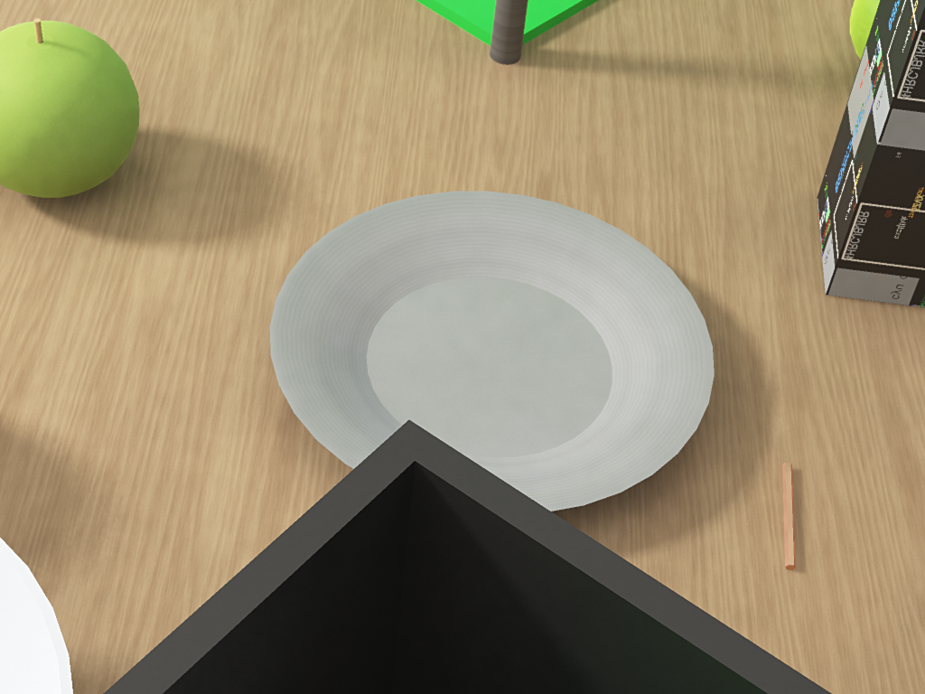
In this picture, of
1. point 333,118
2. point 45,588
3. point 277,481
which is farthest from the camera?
point 333,118

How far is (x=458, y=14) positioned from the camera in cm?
76.9

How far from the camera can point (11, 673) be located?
465mm

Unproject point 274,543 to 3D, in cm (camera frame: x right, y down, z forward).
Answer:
(-4.0, 4.2, 34.4)

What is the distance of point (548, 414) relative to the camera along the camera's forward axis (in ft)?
1.967

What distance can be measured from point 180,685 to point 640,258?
36.2 cm

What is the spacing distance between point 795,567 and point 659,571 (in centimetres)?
4.8

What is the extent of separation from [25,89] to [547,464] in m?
0.247

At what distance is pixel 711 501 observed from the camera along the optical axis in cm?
58.2

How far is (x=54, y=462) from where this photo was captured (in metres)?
0.570

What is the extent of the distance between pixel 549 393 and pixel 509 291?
56 millimetres

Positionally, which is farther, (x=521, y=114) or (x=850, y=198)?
(x=521, y=114)

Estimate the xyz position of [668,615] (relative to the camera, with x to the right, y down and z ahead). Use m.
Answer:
(0.043, 0.057, 0.340)

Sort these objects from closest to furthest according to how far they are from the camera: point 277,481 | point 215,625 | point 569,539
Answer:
point 215,625, point 569,539, point 277,481

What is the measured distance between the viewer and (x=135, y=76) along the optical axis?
726 mm

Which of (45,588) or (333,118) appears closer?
(45,588)

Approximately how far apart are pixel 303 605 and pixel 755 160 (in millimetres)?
427

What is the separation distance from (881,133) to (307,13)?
297mm

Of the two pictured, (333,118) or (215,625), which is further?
(333,118)

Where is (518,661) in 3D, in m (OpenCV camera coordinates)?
(0.013, 0.075, 0.384)

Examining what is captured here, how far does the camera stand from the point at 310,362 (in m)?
0.595

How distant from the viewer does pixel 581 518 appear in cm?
57.2

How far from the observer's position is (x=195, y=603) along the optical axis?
53.4cm
